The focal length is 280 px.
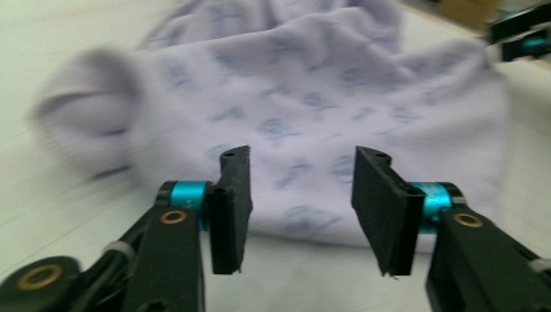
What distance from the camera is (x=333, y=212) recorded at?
166 mm

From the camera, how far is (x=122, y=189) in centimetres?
15.9

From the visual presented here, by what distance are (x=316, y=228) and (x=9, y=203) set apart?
0.160 metres

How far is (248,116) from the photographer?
0.214 m

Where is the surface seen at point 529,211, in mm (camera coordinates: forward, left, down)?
(203, -184, 40)

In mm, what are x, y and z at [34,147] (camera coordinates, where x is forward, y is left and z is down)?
(168, 145, -5)

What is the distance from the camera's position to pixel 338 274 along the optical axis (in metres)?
0.147

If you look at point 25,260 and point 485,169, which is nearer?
point 25,260

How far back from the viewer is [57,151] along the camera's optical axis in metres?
0.168

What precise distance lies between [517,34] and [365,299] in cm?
33.7

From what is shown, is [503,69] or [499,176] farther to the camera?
[503,69]

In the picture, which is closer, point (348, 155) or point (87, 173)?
point (87, 173)

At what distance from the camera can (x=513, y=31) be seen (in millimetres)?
304

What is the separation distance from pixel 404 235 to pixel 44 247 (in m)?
0.155

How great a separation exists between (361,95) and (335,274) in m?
0.169

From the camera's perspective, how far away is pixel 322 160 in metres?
0.198

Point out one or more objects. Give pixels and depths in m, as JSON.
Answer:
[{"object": "garment", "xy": [312, 98], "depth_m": 0.242}]

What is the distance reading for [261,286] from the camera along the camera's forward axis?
0.447ft
